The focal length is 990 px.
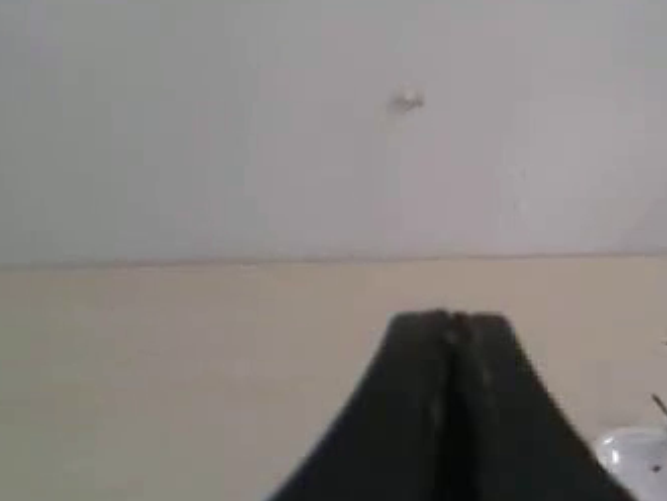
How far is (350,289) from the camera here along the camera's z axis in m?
0.690

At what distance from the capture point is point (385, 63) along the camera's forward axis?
640 millimetres

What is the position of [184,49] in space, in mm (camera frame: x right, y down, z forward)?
(-92, -124, 620)

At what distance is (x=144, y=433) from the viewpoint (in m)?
0.563

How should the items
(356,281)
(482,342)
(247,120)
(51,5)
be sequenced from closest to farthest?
(482,342) → (51,5) → (247,120) → (356,281)

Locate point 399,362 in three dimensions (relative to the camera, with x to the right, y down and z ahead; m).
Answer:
(0.007, 0.011, 0.103)

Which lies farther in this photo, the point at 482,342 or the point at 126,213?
the point at 126,213

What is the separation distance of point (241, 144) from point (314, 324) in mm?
126

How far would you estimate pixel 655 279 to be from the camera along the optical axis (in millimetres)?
722

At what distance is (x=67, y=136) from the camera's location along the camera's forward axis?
0.645 m

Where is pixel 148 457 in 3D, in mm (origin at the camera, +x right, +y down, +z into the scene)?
(-93, 104, 547)

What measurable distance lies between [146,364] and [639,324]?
0.322m

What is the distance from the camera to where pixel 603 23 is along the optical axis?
63.9cm

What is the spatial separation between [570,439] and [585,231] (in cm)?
66.5

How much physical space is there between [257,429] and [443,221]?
22.1cm

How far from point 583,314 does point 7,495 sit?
36.8 cm

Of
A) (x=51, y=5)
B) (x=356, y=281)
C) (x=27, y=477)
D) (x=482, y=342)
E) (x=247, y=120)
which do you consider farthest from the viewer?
(x=356, y=281)

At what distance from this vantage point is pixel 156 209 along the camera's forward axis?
2.237 ft

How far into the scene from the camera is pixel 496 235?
2.379 ft

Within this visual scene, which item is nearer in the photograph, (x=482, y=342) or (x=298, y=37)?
(x=482, y=342)

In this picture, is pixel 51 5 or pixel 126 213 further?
pixel 126 213

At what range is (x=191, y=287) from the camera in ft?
2.251

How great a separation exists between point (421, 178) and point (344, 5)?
0.141m
